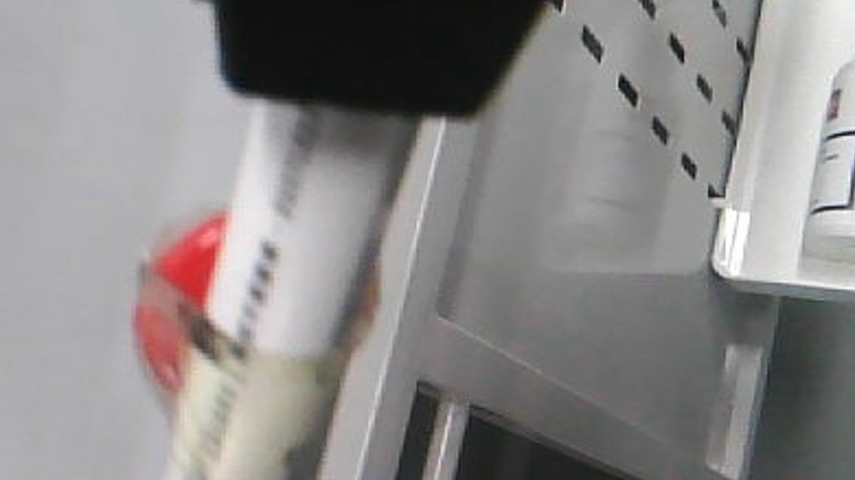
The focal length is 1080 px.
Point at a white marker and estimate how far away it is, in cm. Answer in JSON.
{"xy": [321, 167], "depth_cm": 9.1}
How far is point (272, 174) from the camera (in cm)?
9.3
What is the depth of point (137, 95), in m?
0.220
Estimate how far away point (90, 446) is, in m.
0.216
